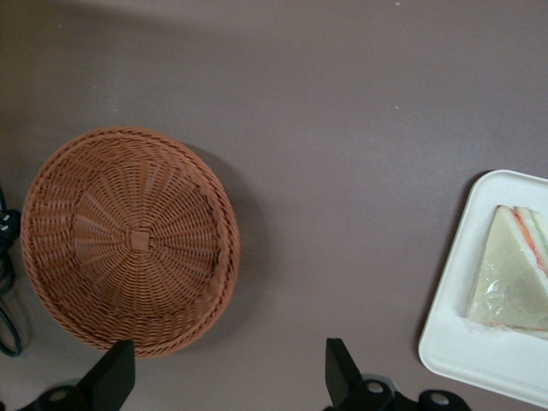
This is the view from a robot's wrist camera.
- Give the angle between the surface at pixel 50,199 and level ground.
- approximately 58°
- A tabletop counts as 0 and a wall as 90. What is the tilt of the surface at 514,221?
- approximately 7°
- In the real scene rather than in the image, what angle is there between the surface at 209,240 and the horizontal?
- approximately 14°
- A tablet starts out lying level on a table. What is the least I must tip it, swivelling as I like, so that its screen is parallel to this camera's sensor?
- approximately 10°
